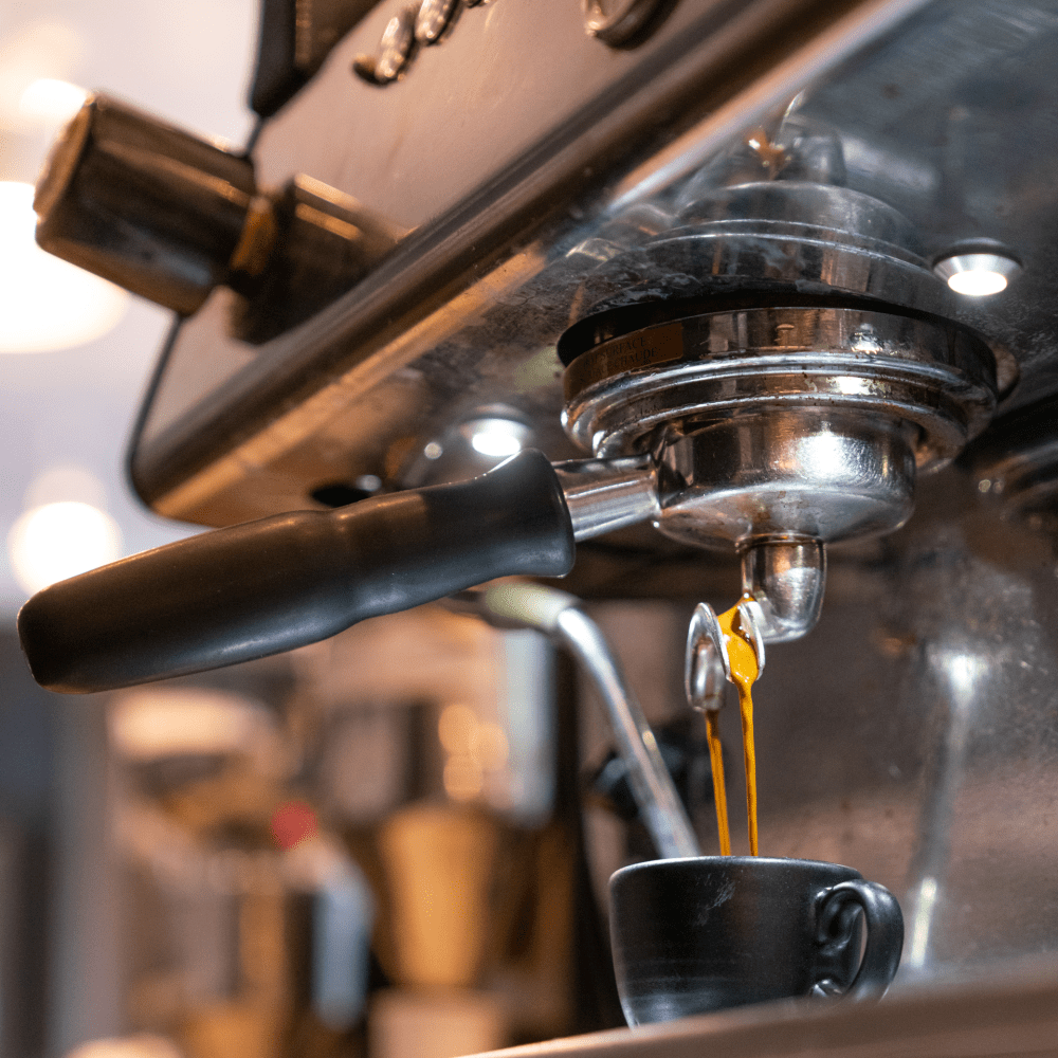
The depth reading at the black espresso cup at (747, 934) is 0.499 meters.
